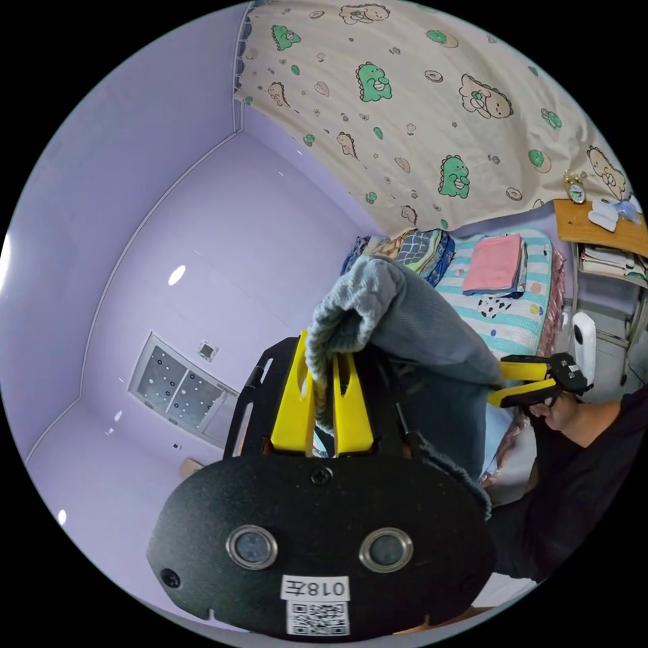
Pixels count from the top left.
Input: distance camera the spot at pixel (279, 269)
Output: I'd estimate 203.9cm.
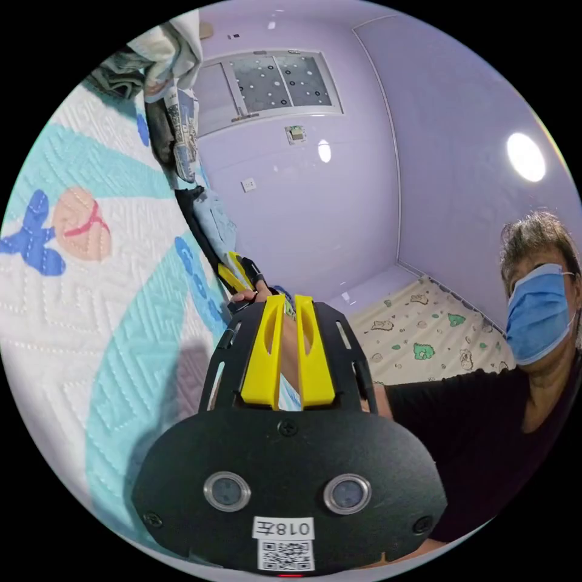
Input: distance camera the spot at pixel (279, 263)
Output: I'd estimate 207.2cm.
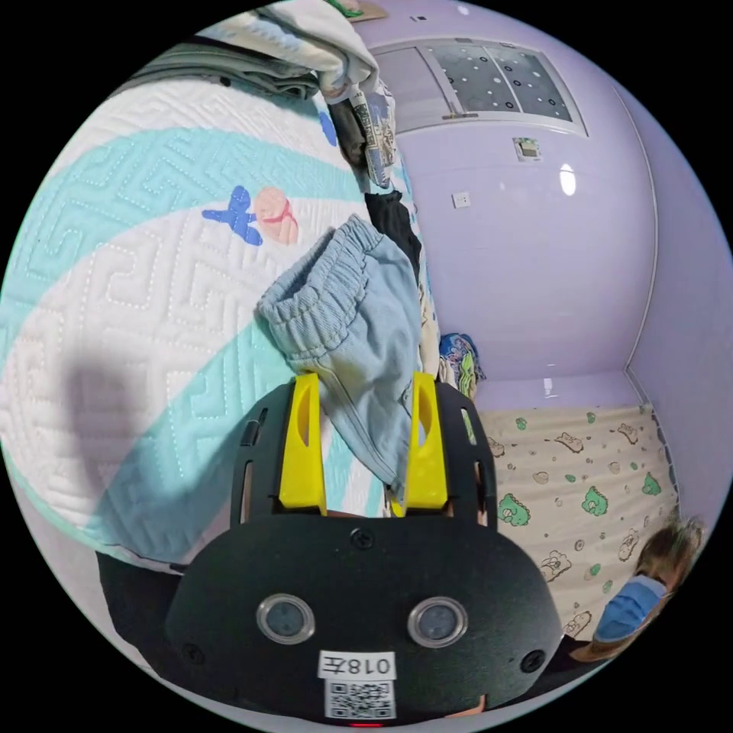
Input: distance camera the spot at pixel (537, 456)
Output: I'd estimate 141.1cm.
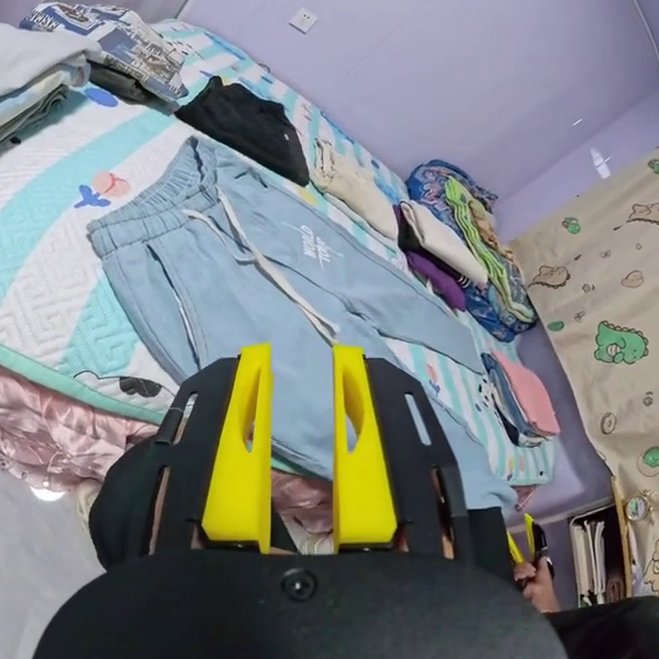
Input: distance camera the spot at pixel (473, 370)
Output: I'd estimate 115.1cm.
